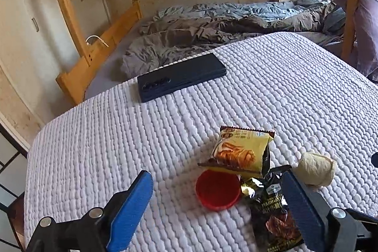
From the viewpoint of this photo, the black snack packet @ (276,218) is 0.172 m away.
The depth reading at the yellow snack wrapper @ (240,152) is 0.183 m.
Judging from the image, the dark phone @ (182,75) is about 0.157 m long.
